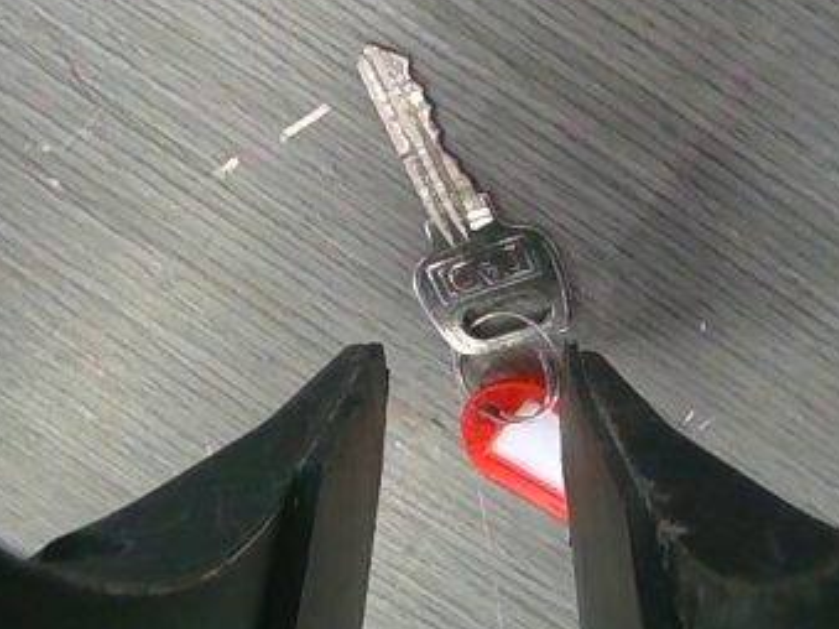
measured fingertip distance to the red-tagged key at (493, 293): 13 millimeters
